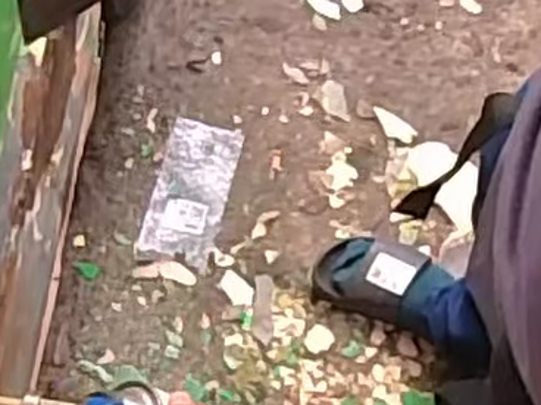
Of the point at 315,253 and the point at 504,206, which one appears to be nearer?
the point at 504,206

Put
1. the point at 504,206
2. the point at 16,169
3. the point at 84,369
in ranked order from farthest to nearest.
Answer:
the point at 84,369 > the point at 16,169 > the point at 504,206

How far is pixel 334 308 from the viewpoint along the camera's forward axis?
1.346 meters

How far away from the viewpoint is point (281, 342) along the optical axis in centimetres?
133.2

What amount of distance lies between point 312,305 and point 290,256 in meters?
0.075

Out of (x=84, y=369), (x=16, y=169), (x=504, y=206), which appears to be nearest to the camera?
(x=504, y=206)

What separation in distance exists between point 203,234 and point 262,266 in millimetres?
93

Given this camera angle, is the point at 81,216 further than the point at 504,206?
Yes

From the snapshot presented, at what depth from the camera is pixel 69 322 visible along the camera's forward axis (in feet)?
4.337

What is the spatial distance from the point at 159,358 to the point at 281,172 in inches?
12.24

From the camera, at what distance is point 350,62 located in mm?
1441

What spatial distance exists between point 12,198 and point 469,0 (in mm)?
877

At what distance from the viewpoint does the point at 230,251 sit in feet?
4.457

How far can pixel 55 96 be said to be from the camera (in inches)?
37.29

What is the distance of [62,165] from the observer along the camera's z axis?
3.264 ft

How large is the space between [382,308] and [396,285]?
44 mm

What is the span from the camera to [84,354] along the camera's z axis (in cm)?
130.6

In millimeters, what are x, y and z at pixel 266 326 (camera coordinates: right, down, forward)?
(-5, 169, 1336)

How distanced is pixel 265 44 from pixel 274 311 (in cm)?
38.9

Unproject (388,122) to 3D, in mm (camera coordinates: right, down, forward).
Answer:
(166, -112, 1420)

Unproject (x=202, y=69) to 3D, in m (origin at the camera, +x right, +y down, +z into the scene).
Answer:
(-0.099, -0.189, 1.421)

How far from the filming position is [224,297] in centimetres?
134.2

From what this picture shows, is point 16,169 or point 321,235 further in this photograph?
point 321,235
